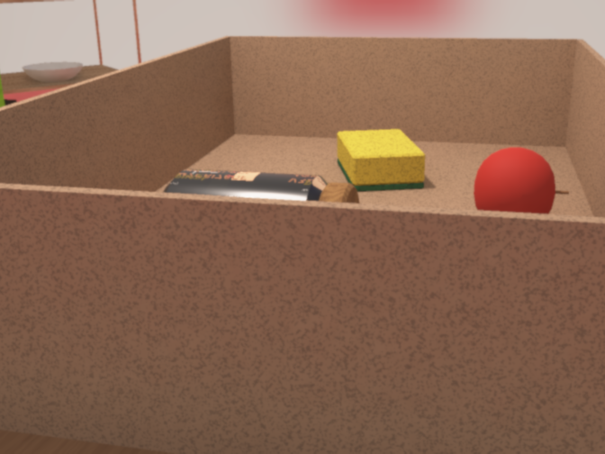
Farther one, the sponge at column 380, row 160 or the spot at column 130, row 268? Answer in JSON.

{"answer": "sponge at column 380, row 160"}

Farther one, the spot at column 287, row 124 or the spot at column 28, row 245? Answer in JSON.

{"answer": "spot at column 287, row 124"}

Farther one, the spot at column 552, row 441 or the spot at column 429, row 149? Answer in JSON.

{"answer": "spot at column 429, row 149"}

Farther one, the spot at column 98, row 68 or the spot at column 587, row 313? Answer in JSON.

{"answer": "spot at column 98, row 68"}

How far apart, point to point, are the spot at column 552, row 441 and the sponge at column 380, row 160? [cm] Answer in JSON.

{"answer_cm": 41.1}

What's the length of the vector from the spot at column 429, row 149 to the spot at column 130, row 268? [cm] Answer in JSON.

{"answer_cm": 57.2}

